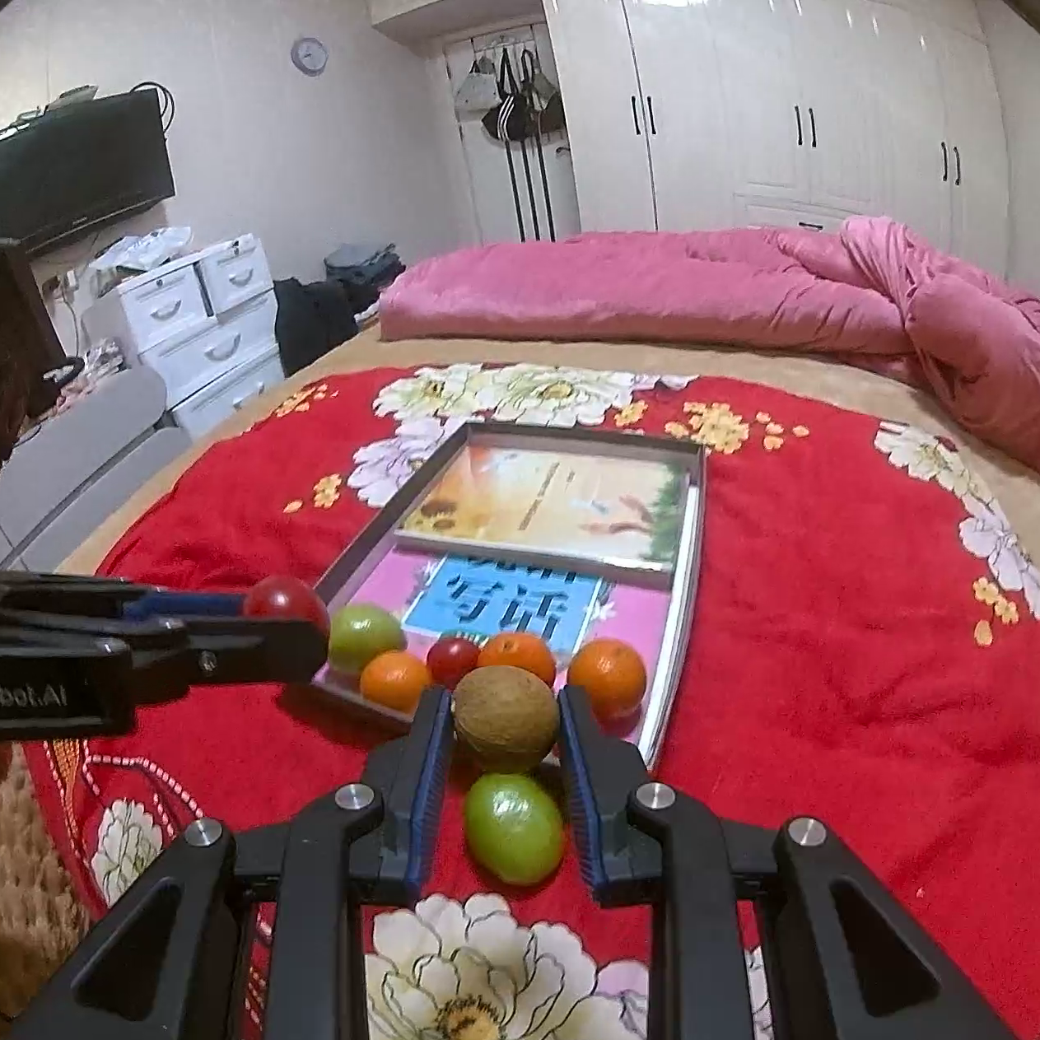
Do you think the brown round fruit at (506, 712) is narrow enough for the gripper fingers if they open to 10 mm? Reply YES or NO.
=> NO
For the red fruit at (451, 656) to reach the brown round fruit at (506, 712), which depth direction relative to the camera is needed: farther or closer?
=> closer
